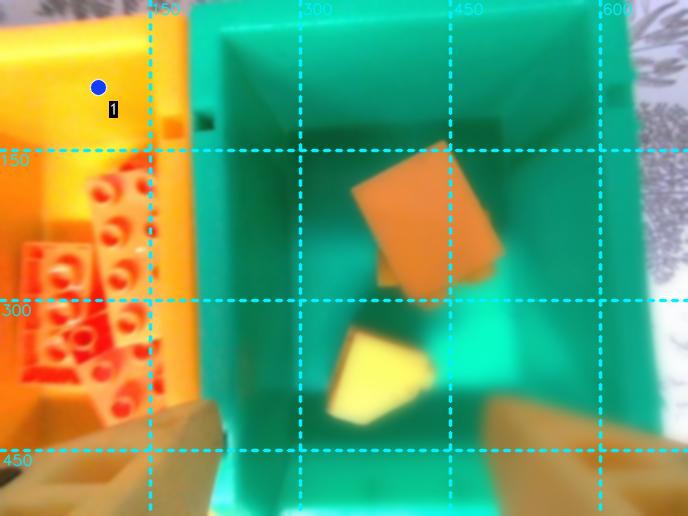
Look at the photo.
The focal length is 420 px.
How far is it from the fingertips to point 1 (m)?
0.135 m
